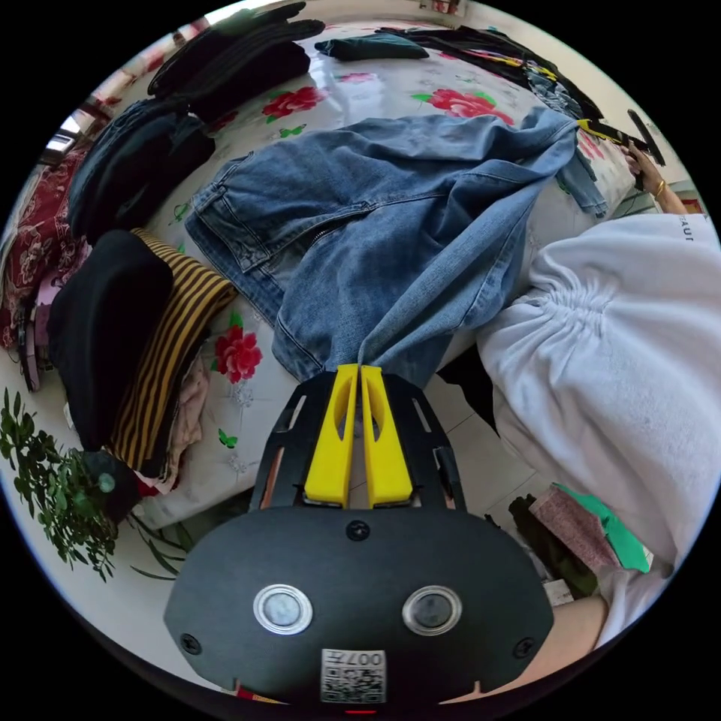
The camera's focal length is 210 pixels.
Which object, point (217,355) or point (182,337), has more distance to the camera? Point (217,355)
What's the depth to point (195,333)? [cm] 19.2 cm
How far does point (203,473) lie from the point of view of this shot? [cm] 27.3 cm
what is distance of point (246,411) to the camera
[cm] 25.1 cm
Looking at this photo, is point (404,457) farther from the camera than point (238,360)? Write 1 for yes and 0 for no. 0
